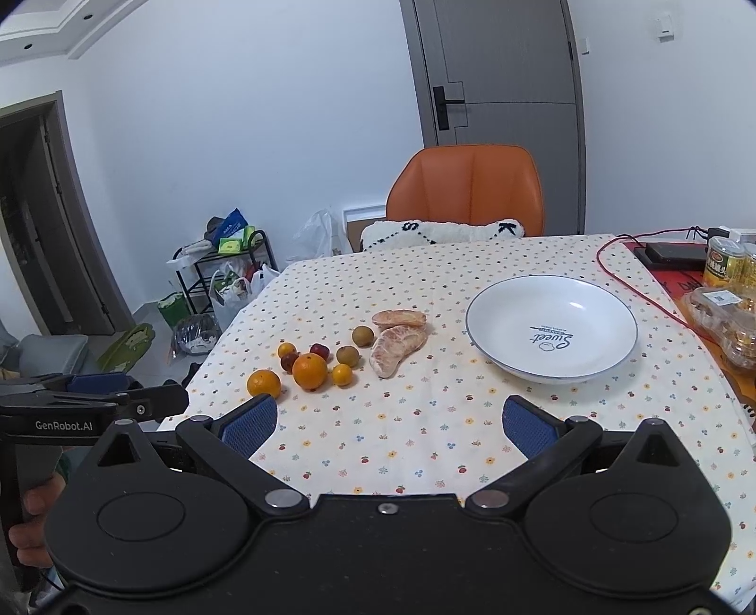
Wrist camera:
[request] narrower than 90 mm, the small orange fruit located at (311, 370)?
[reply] yes
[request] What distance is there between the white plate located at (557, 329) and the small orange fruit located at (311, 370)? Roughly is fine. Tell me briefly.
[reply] 299 mm or so.
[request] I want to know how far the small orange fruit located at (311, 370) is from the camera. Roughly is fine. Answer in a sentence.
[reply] I'd estimate 386 mm.
